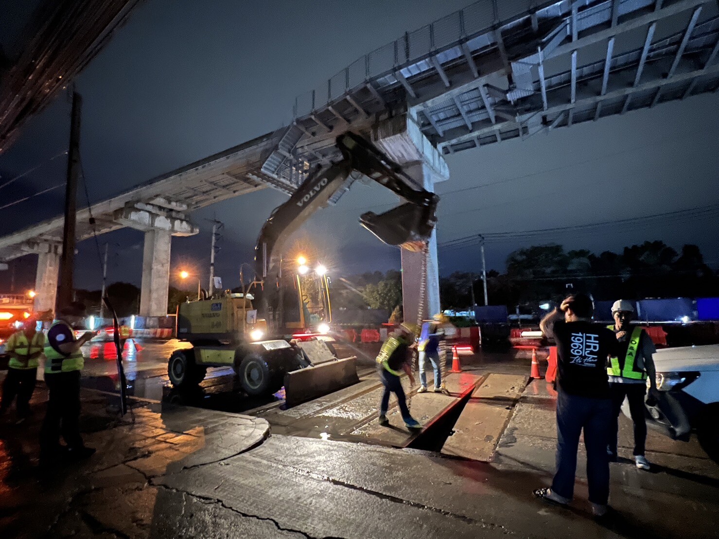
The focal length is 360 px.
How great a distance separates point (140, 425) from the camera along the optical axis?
541cm

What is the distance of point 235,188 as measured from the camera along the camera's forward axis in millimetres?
23578

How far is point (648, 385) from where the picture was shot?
3.88 metres

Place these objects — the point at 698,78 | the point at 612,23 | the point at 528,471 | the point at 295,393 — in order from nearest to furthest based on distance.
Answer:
the point at 528,471 < the point at 295,393 < the point at 612,23 < the point at 698,78

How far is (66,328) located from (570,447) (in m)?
5.55

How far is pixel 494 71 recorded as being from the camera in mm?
12352

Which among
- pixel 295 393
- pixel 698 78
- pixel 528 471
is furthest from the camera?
pixel 698 78

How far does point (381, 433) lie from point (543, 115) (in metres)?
15.4

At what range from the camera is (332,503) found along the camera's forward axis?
316 cm

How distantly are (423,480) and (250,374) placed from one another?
17.7 feet

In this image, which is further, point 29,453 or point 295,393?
point 295,393

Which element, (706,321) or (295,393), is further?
(706,321)

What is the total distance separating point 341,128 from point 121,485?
15.3 m

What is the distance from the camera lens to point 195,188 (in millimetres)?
23594

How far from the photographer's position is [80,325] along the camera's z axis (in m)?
4.04

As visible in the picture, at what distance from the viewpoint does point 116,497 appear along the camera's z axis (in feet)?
11.0

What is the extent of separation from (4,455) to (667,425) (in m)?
7.64

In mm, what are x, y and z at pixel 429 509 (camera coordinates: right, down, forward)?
(587, 2000, 3021)

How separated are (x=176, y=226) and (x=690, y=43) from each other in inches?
1175

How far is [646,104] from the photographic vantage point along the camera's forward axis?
48.0 feet

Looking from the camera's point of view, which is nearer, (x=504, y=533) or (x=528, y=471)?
(x=504, y=533)

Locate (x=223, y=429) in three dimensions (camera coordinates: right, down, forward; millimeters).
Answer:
(-1919, 2263, 5133)

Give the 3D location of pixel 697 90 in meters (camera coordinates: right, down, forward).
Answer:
(12.62, -6.69, 13.53)
